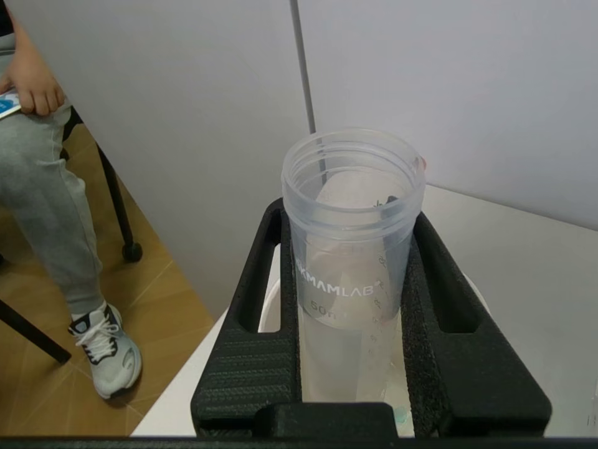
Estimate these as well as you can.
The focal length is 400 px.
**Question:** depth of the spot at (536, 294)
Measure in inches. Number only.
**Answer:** 9.4

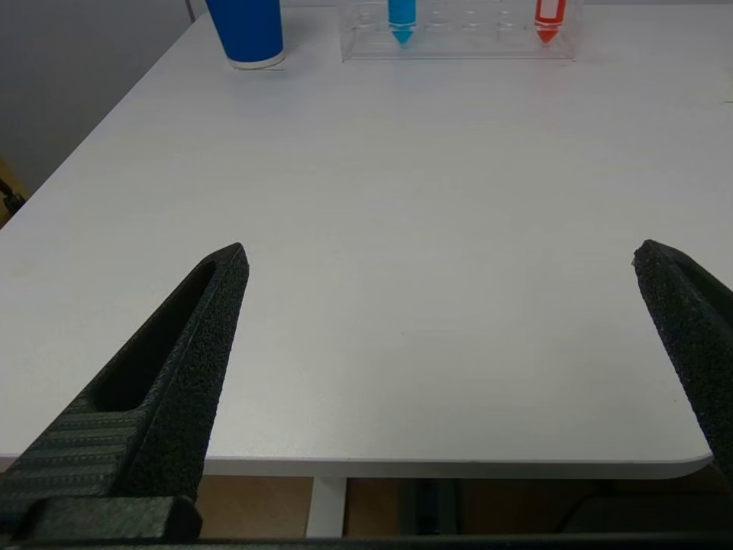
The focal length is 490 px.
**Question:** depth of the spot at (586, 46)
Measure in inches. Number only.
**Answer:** 20.7

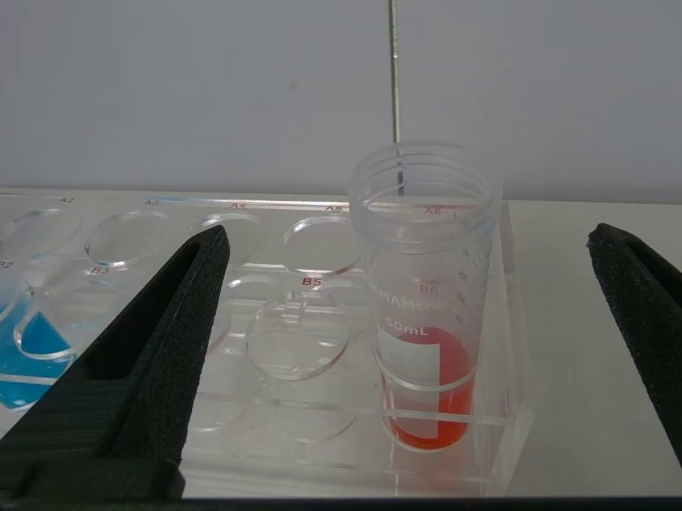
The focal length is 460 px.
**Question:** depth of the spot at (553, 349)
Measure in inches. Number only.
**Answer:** 8.0

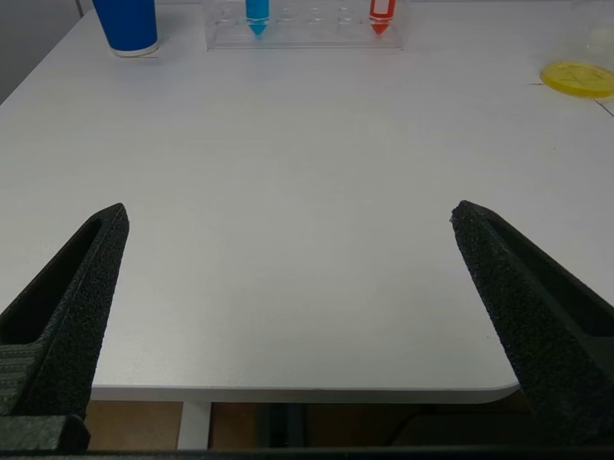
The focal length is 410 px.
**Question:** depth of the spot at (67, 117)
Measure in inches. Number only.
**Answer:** 15.1

